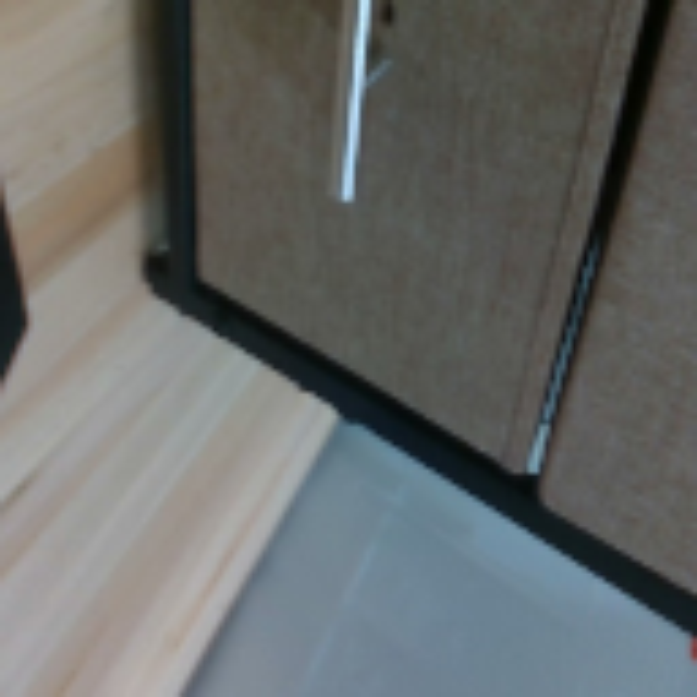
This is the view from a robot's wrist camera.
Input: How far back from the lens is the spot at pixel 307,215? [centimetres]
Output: 35.6 cm
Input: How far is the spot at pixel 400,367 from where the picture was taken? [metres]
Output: 0.364 m
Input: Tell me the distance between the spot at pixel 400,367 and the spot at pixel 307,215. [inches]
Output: 3.1 in
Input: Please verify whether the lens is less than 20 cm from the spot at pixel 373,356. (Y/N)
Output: N
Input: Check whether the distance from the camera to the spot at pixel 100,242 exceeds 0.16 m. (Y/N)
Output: Y
